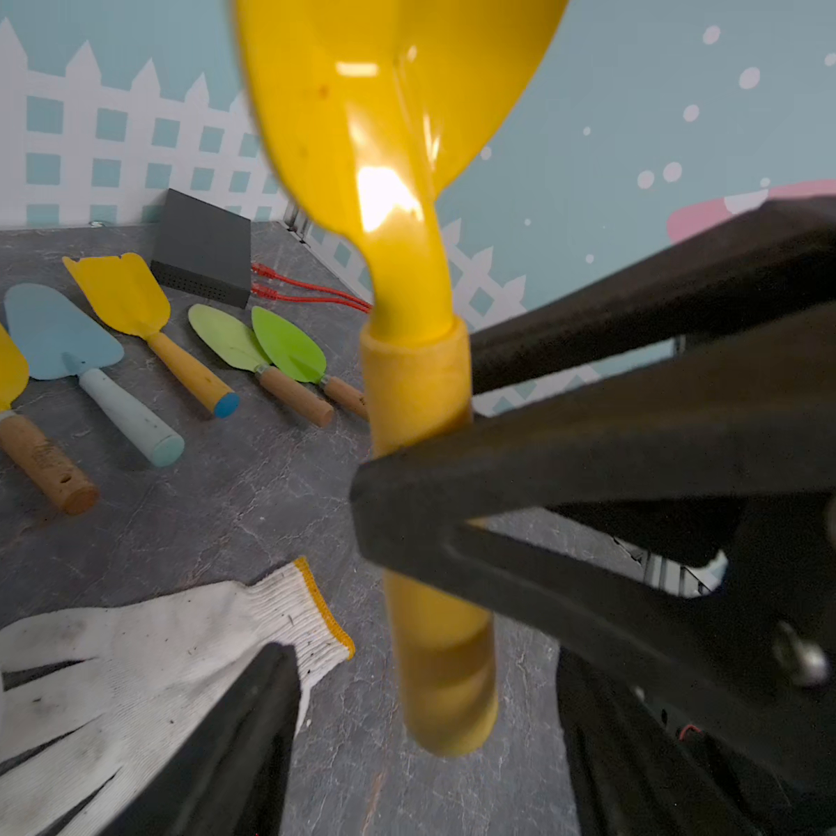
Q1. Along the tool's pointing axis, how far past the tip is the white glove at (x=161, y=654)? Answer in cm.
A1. Around 12.1 centimeters to go.

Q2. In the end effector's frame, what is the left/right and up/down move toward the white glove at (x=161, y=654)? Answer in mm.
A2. It's 153 millimeters left and 159 millimeters down in the gripper's frame.

